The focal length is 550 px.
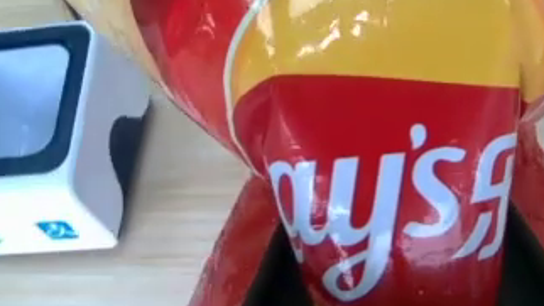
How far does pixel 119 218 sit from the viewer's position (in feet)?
1.031

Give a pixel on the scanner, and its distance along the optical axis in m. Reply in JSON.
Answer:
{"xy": [19, 139], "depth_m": 0.303}

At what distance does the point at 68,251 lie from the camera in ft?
1.074

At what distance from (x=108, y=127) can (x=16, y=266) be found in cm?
9.7

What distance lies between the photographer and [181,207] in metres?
0.326

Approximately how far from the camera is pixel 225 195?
32.3 centimetres

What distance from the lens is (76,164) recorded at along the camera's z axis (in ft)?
0.937

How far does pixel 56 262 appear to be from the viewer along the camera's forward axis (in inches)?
12.79

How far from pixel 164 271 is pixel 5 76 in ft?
0.442

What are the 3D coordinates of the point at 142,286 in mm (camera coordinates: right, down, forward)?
(-68, 73, 305)

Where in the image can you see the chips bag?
(391,193)

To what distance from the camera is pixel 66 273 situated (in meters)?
0.320

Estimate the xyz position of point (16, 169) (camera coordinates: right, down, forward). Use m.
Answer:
(-0.123, 0.009, 0.290)

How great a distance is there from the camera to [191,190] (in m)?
0.331

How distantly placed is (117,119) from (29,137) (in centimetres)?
4.6

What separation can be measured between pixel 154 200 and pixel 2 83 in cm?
9.9
